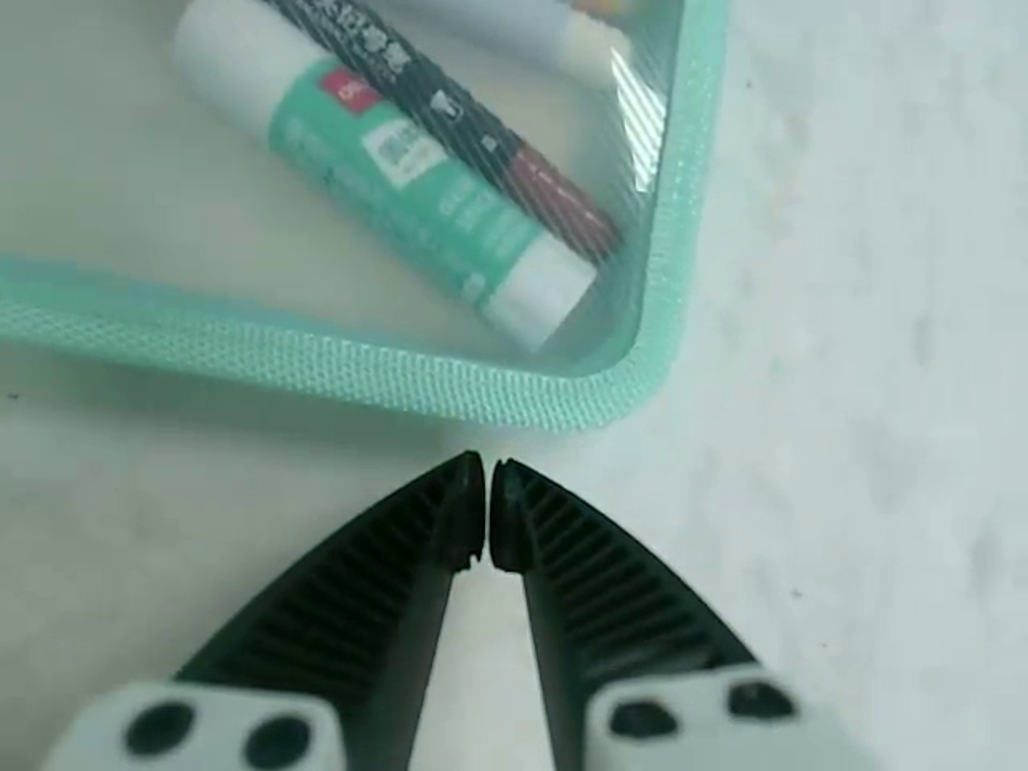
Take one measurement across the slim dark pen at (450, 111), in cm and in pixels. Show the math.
True span ≈ 1.3 cm
Endpoints: (432, 134), (466, 92)
Span in the image = √((466 - 432)² + (134 - 92)²) = 54 px
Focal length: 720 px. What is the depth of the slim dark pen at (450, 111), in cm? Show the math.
Depth = focal length · true span / span in the image = 720 · 1.3 / 54 = 17.3 cm
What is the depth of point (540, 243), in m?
0.16
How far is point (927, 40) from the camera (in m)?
0.19
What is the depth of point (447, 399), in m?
0.15
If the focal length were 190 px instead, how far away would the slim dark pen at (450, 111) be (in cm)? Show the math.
Depth = focal length · true span / span in the image = 190 · 1.3 / 54 = 4.6 cm
